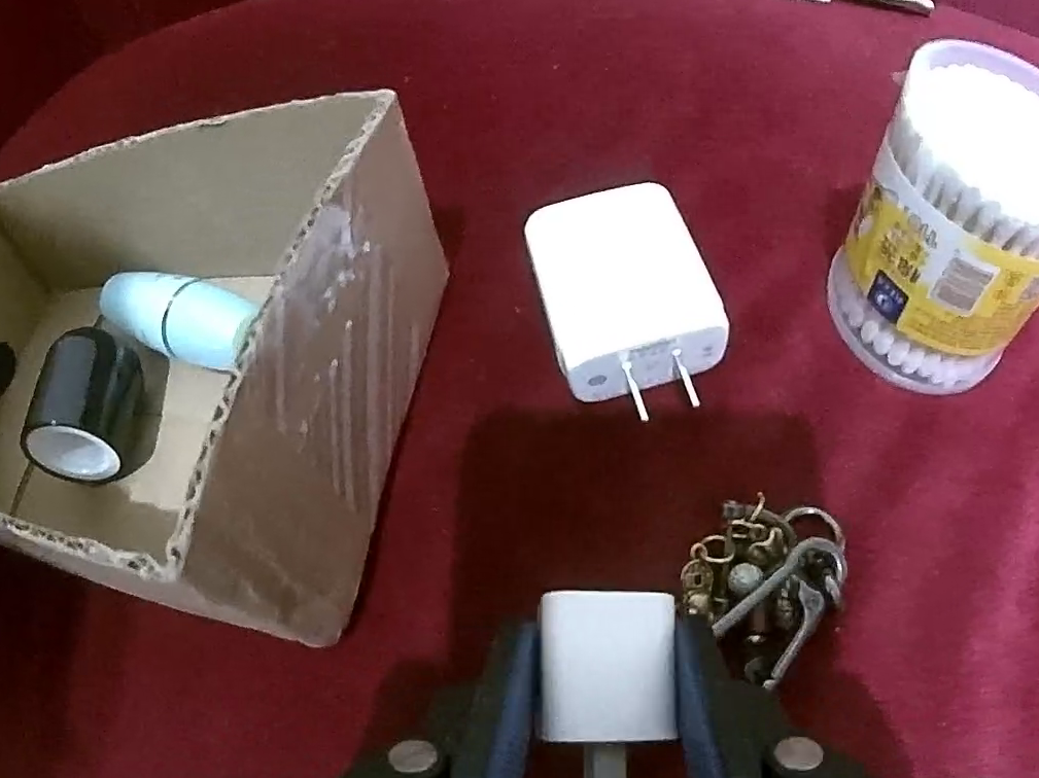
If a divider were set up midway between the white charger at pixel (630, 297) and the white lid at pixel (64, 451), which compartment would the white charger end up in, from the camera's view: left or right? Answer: Right.
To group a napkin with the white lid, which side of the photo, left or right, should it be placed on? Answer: Left.
